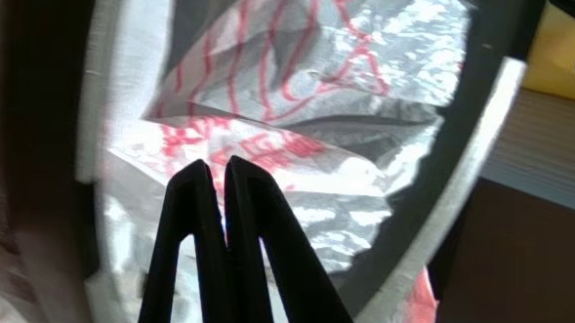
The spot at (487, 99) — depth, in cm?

Roughly 28.5 centimetres.

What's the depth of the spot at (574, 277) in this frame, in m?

Roughly 1.179 metres.

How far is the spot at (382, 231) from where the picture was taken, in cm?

Roughly 28.0 centimetres.

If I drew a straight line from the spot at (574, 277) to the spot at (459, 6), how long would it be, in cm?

Roughly 102.6 centimetres.

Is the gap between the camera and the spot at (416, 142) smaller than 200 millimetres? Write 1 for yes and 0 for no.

0

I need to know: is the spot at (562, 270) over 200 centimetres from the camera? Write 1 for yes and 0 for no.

0

